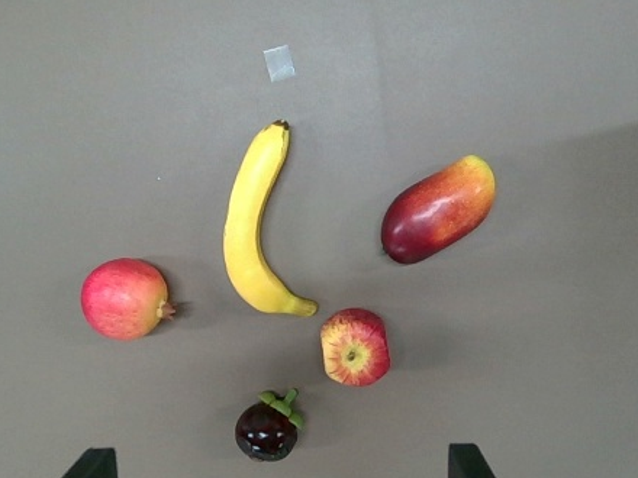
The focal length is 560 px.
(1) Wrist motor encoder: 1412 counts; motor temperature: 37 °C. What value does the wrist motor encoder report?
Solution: 1412 counts.
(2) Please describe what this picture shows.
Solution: The picture shows several pieces of fruit or fruit replicas, including a yellow banana, spread out on a plain grey surface, with a small piece of pale tape near the top and two dark gripper tips at the bottom edge.
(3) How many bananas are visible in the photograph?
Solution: There is one banana visible.
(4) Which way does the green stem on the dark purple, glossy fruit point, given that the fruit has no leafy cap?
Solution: The fruit does have a green leafy cap, and its stem points toward the upper right.
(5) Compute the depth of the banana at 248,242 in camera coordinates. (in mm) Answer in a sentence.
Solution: Seen from the camera, the banana at 248,242 lies at a depth of 525 millimeters.
